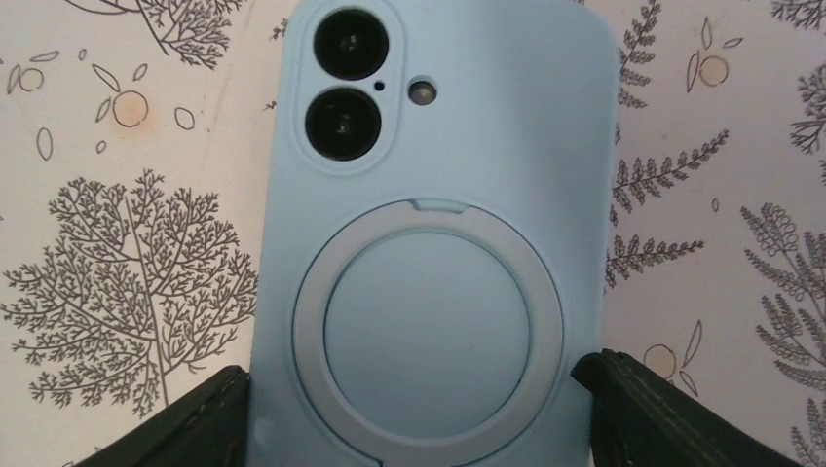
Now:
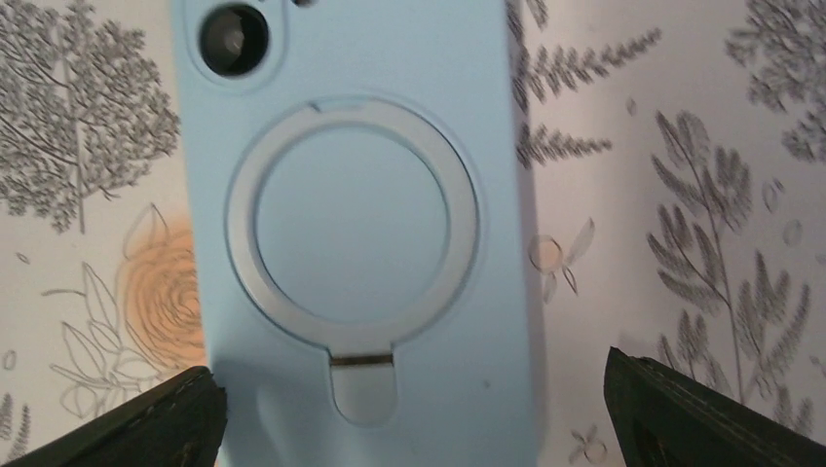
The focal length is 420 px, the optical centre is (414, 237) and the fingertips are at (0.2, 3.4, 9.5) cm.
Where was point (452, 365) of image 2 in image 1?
out of view
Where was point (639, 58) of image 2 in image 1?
[713, 159]
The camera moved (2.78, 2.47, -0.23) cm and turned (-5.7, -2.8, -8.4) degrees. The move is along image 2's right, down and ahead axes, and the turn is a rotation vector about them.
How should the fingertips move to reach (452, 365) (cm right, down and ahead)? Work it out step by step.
In image 1: out of view, so can't triangulate
Depth by eye ≈ 9.9 cm
Right of the camera = (x - centre x) · depth / focal length = (452 - 414) · 9.9 / 420 = 0.9 cm
Down from the camera = (y - centre y) · depth / focal length = (365 - 237) · 9.9 / 420 = 3.0 cm
Offset = (right, down, depth) - fingertips = (0.9, 3.0, 9.9) - (0.2, 3.4, 9.5) = (0.7, -0.4, 0.4) cm
Between the fingers? yes
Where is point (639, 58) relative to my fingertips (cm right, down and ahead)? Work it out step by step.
In image 1: (713, 159)
Lens distortion: small
With the camera's turn undone = (713, 159) rotated by (5.7, 2.8, 8.4) degrees = (763, 160)
Disparity in x = 763 - 639 = 124 px
Pixels from centre = 763 - 414 = 349 px
Depth = (focal length · move right - pixels from centre · move ahead) / disparity = (420 · 2.78 - 349 · (-0.23)) / 124 = (1167.6 - (-80.27)) / 124 = 1247.87 / 124 = 10.1 cm
Right of the camera = (x - centre x) · depth / focal length = (639 - 414) · 10.1 / 420 = 5.4 cm
Down from the camera = (y - centre y) · depth / focal length = (58 - 237) · 10.1 / 420 = -4.3 cm
Offset = (right, down, depth) - fingertips = (5.4, -4.3, 10.1) - (0.2, 3.4, 9.5) = (5.2, -7.7, 0.6) cm
Between the fingers? no
